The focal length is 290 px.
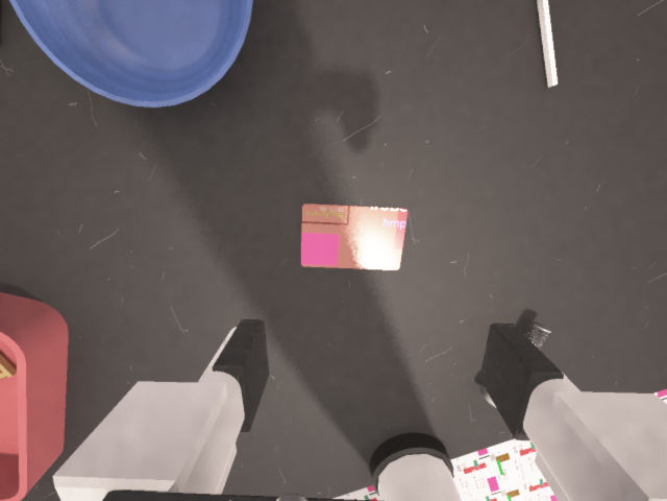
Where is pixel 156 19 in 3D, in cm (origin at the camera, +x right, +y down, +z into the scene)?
(-11.4, -14.8, 18.6)

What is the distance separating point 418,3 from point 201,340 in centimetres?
31.5

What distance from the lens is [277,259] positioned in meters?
0.246

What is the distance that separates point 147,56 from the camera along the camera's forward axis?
0.192 metres

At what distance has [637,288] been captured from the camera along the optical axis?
0.272 meters

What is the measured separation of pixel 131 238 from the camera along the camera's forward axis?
0.767 ft

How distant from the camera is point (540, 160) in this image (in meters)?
0.230

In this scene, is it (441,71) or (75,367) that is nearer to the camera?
(441,71)

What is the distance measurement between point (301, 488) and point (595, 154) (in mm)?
444

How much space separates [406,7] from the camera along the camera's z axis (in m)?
0.194

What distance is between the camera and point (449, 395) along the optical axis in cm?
30.2

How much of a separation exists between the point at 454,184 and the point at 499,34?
103 millimetres

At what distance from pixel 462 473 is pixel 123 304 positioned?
1.684 meters

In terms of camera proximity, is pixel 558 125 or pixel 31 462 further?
pixel 31 462

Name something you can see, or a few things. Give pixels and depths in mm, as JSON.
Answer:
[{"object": "card", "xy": [352, 236], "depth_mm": 241}]

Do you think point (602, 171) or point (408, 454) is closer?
point (602, 171)

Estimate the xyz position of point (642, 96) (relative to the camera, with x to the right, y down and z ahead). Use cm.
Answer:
(23.4, -11.6, 21.9)

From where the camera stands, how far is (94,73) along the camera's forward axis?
176mm
